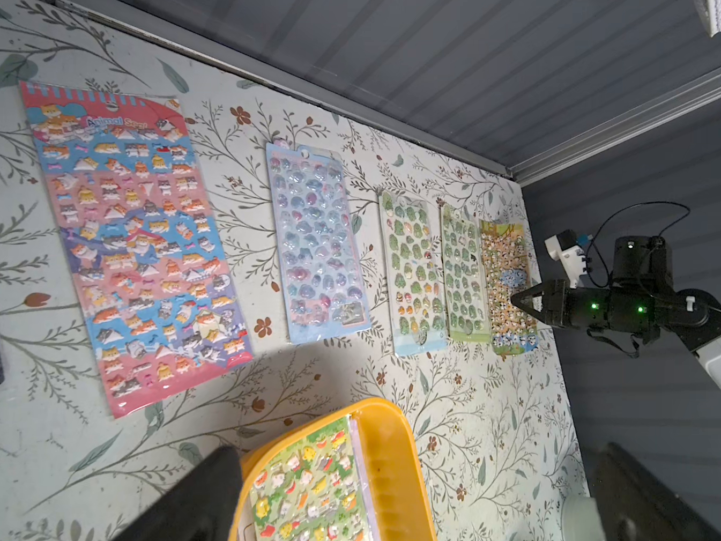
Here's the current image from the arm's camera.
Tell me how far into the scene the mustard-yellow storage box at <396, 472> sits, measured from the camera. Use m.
Approximately 0.333 metres.
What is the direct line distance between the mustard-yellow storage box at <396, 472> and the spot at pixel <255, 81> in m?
About 0.395 metres, straight-line.
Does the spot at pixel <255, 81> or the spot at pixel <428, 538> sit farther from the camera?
It would be the spot at pixel <255, 81>.
